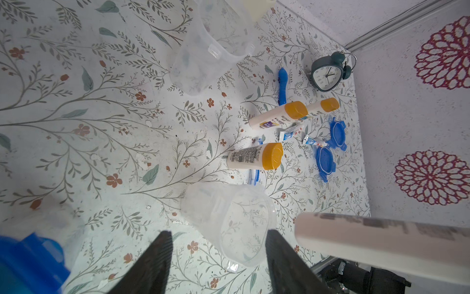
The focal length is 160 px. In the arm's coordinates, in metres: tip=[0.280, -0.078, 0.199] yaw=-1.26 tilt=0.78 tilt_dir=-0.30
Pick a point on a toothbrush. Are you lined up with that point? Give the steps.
Toothbrush: pixel (282, 86)
Spot straight below the gripper: (162, 196)
Gap right in the picture ≈ 0.279 m
Gap up in the picture ≈ 0.239 m
Picture right, in the arm's axes = (cos(yaw), sin(yaw)) = (cos(-1.26), sin(-1.26)) = (0.306, -0.952)
Picture up, in the arm's axes = (-sin(yaw), cos(yaw)) = (0.952, 0.306)
Move = gap right × picture right + gap up × picture up = 0.279 × (0.306, -0.952) + 0.239 × (0.952, 0.306) = (0.313, -0.192) m
Target = tip + move = (0.280, -0.078) + (0.313, -0.192) = (0.593, -0.270) m
Length of the move = √(0.313² + (-0.192)²) = 0.367 m
Lined up (within 0.02 m)? 0.367 ≥ 0.02, so no
